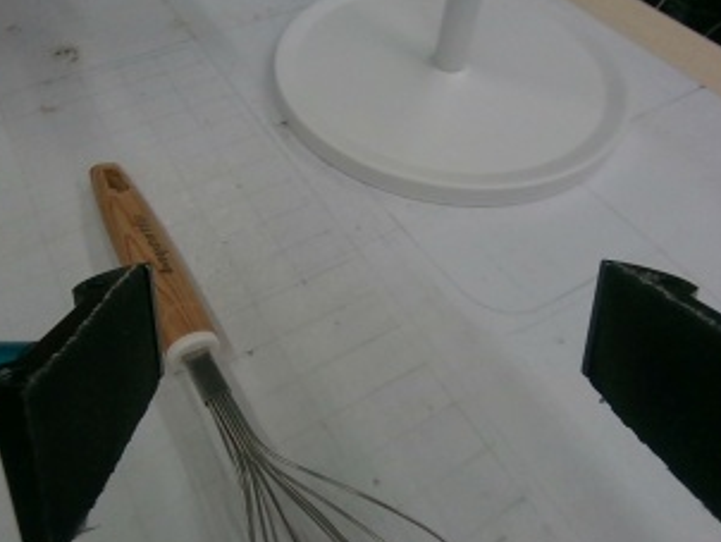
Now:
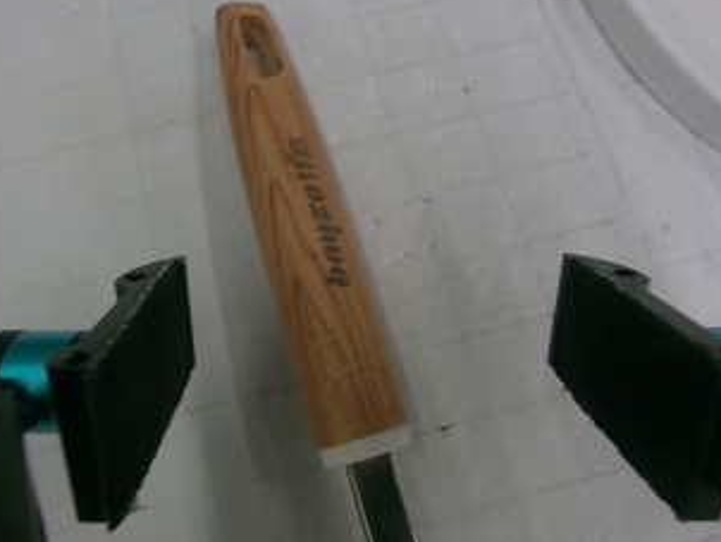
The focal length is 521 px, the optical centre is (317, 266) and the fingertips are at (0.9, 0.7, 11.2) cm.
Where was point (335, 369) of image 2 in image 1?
[168, 309]
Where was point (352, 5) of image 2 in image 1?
[169, 159]
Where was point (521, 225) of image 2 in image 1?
[278, 243]
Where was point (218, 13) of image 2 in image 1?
[90, 171]
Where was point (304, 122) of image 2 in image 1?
[144, 210]
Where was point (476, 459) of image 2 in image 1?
[271, 363]
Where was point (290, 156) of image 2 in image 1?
[135, 223]
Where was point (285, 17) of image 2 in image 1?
[132, 170]
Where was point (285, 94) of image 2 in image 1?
[131, 198]
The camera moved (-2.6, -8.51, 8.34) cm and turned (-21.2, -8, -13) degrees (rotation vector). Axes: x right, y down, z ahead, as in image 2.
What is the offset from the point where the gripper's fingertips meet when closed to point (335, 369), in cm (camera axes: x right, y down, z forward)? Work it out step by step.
Match in image 1: (168, 309)
Lens distortion: small
With the camera's turn undone = (168, 309) rotated by (21.2, 8, 13) degrees = (255, 87)
Disparity in y = 87 - 369 = -282 px
Pixels from centre = 87 - 266 = -179 px
Depth = (focal length · move down - pixels from centre · move ahead) / disparity = (521 · (-8.51) - (-179) · 8.34) / (-282) = (-4433.71 - (-1492.86)) / (-282) = -2940.85 / (-282) = 10.4 cm
Right of the camera = (x - centre x) · depth / focal length = (335 - 317) · 10.4 / 521 = 0.4 cm
Down from the camera = (y - centre y) · depth / focal length = (369 - 266) · 10.4 / 521 = 2.1 cm
From the fingertips = (right, down, depth) - fingertips = (0.4, 2.1, 10.4) - (0.9, 0.7, 11.2) = (-0.5, 1.4, -0.8) cm
Between the fingers? maybe
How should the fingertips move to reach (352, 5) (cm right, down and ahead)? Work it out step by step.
Match in image 1: (169, 159)
Lens distortion: small
With the camera's turn undone = (169, 159) rotated by (21.2, 8, 13) degrees = (282, -91)
Disparity in y = -91 - 5 = -96 px
Pixels from centre = -91 - 266 = -357 px
Depth = (focal length · move down - pixels from centre · move ahead) / disparity = (521 · (-8.51) - (-357) · 8.34) / (-96) = (-4433.71 - (-2977.38)) / (-96) = -1456.33 / (-96) = 15.2 cm
Right of the camera = (x - centre x) · depth / focal length = (352 - 317) · 15.2 / 521 = 1.0 cm
Down from the camera = (y - centre y) · depth / focal length = (5 - 266) · 15.2 / 521 = -7.6 cm
From the fingertips = (right, down, depth) - fingertips = (1.0, -7.6, 15.2) - (0.9, 0.7, 11.2) = (0.1, -8.3, 4.0) cm
Between the fingers? no
